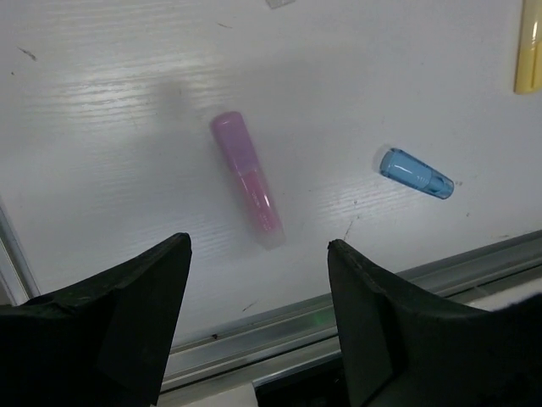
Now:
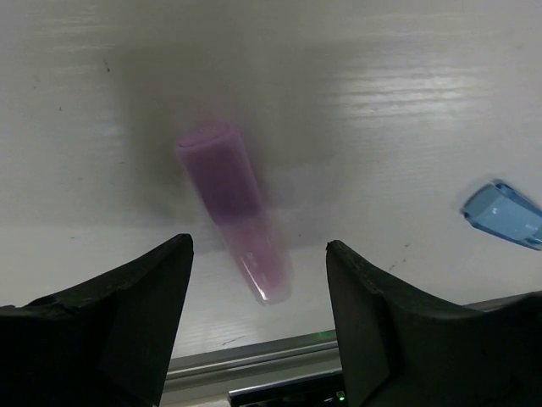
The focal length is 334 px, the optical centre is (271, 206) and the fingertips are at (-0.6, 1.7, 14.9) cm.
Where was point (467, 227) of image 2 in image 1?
[387, 180]
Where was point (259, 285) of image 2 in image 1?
[263, 224]
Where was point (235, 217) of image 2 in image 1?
[243, 166]
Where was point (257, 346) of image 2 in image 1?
[269, 317]
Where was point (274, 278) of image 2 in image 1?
[272, 220]
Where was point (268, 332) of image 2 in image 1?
[276, 295]
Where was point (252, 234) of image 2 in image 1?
[255, 177]
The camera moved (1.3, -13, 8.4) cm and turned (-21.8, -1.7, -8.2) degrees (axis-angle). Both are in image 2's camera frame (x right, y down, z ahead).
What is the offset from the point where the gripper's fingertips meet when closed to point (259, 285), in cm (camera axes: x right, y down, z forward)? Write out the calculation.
In image 1: (263, 224)
Lens distortion: small
Corrected for the turn = (263, 224) rotated by (21.8, 1.7, 8.2) degrees = (280, 93)
Parallax in y = 93 - 285 = -192 px
Pixels from centre = 93 - 206 = -113 px
Depth = (focal length * move down - pixels from centre * move ahead) / parallax = (334 * (-13) - (-113) * 8.4) / (-192) = (-4342 - (-949.2)) / (-192) = -3392.8 / (-192) = 17.7 cm
Right of the camera = (x - centre x) * depth / focal length = (259 - 271) * 17.7 / 334 = -0.6 cm
Down from the camera = (y - centre y) * depth / focal length = (285 - 206) * 17.7 / 334 = 4.2 cm
From the fingertips = (right, down, depth) - fingertips = (-0.6, 4.2, 17.7) - (-0.6, 1.7, 14.9) = (0.0, 2.5, 2.8) cm
Between the fingers? no
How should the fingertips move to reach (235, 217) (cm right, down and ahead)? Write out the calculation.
In image 1: (243, 166)
Lens distortion: small
Corrected for the turn = (243, 166) rotated by (21.8, 1.7, 8.2) degrees = (267, 21)
Parallax in y = 21 - 217 = -196 px
Pixels from centre = 21 - 206 = -185 px
Depth = (focal length * move down - pixels from centre * move ahead) / parallax = (334 * (-13) - (-185) * 8.4) / (-196) = (-4342 - (-1554)) / (-196) = -2788 / (-196) = 14.2 cm
Right of the camera = (x - centre x) * depth / focal length = (235 - 271) * 14.2 / 334 = -1.5 cm
Down from the camera = (y - centre y) * depth / focal length = (217 - 206) * 14.2 / 334 = 0.5 cm
From the fingertips = (right, down, depth) - fingertips = (-1.5, 0.5, 14.2) - (-0.6, 1.7, 14.9) = (-0.9, -1.2, -0.7) cm
Between the fingers? maybe
